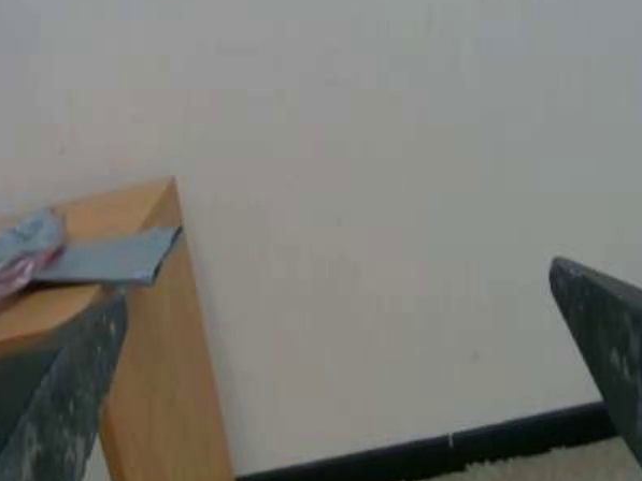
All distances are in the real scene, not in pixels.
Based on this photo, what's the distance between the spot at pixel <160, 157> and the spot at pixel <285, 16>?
about 22 cm
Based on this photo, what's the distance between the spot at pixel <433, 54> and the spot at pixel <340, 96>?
about 13 cm
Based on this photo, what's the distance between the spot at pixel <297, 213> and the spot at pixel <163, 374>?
about 26 cm
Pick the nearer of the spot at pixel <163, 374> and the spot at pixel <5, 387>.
the spot at pixel <5, 387>
